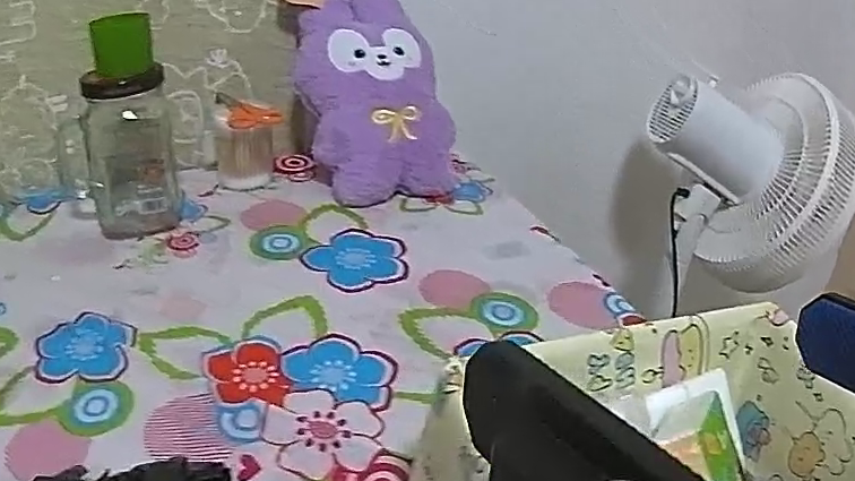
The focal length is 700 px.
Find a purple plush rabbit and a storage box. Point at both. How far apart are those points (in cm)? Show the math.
Purple plush rabbit: at (361, 63), depth ≈ 61.3 cm
Storage box: at (826, 452), depth ≈ 26.8 cm
Offset in the image plane ≈ 35.6 cm
Depth offset = 61.3 − 26.8 = 34.5 cm
Total distance = √(offset in the image plane² + depth offset²) = √(35.6² + 34.5²) = 49.6 cm
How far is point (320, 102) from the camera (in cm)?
62.7
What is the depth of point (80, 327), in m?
0.477
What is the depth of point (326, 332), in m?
0.469
